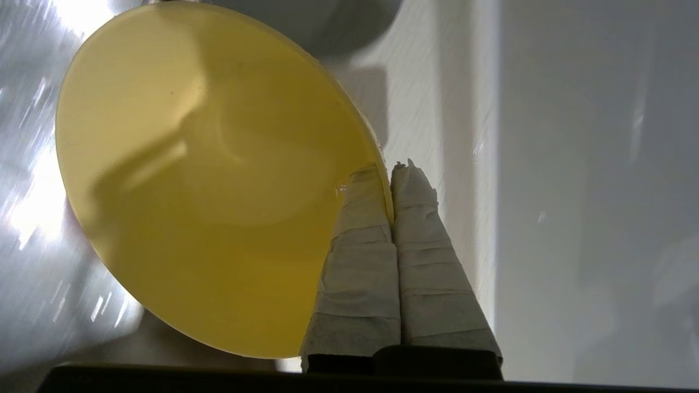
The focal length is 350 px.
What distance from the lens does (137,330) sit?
0.43m

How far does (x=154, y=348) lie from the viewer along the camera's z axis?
0.43 meters

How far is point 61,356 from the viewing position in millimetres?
407

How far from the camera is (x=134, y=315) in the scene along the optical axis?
0.43m

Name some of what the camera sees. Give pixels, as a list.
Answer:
- yellow-green bowl (207, 179)
